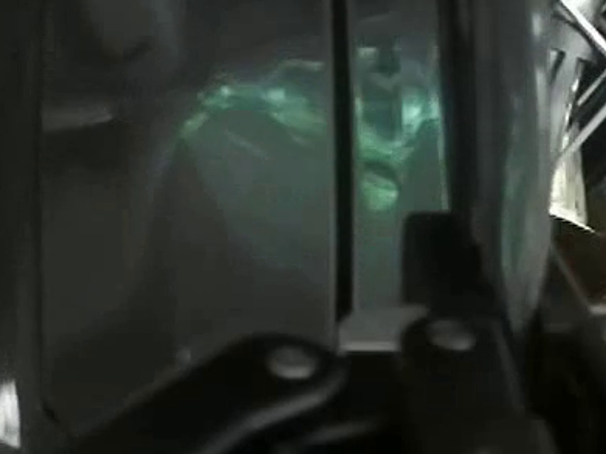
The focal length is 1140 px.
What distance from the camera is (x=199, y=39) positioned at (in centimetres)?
22.2

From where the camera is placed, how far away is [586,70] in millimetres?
544

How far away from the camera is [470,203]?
146 mm

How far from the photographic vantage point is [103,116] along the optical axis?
8.97 inches

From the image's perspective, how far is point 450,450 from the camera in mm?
101

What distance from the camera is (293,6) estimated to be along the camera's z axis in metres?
0.214

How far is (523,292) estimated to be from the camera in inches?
5.55

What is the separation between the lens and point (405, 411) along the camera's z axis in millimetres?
113

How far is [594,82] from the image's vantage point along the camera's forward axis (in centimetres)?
55.2
